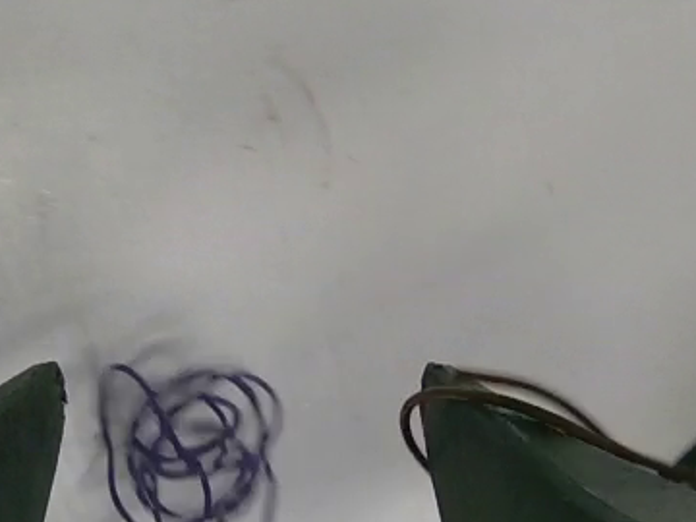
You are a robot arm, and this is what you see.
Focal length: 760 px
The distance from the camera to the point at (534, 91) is 31.3 cm.
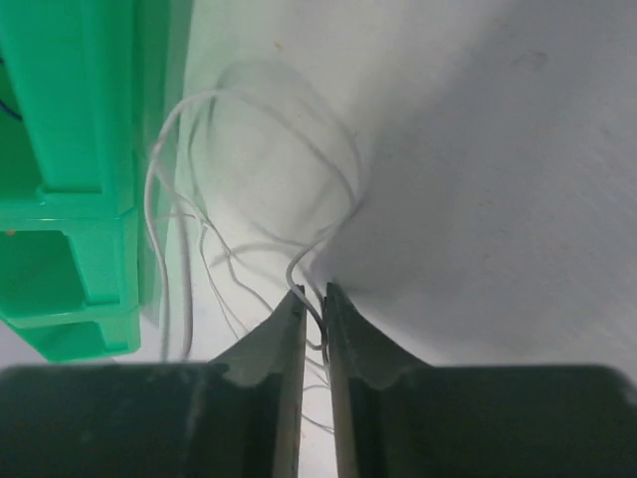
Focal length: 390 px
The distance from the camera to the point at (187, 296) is 26.1 cm.
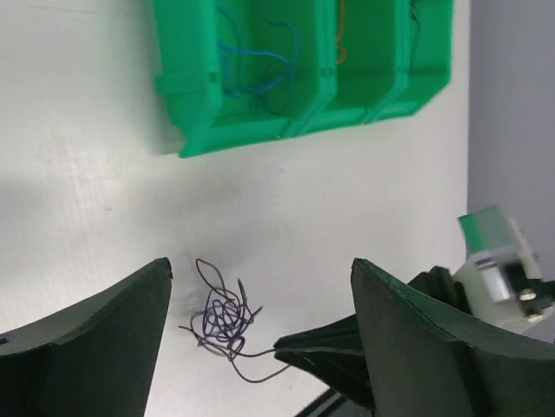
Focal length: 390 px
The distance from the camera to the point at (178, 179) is 33.4 cm.
